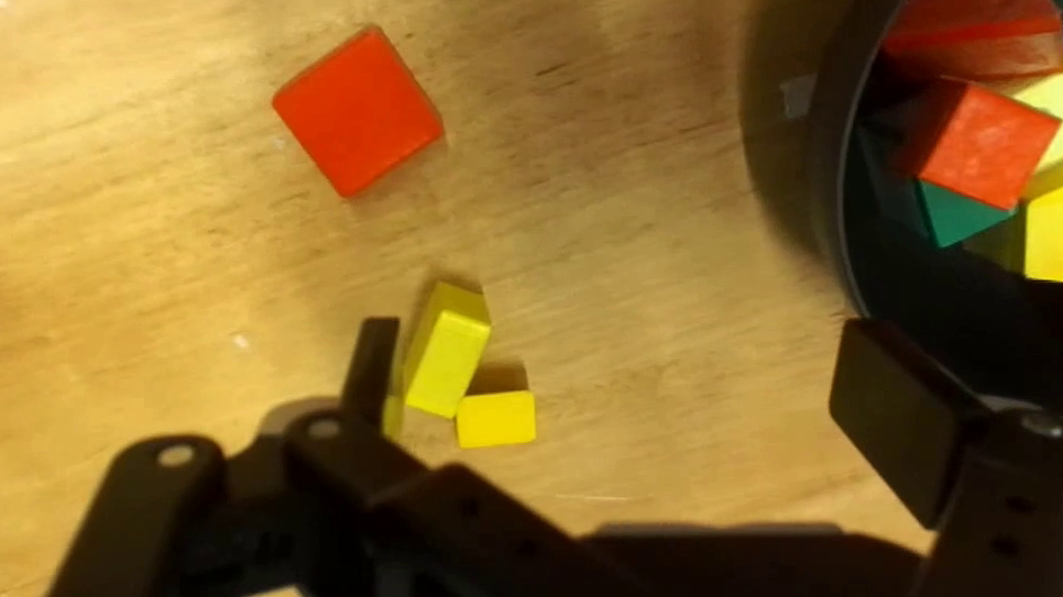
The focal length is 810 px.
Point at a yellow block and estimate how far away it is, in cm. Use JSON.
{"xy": [451, 332], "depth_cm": 26.1}
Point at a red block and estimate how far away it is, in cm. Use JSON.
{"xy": [979, 30], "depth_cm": 22.7}
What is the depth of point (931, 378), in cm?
13.2
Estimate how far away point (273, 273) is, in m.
0.279
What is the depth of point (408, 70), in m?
0.239
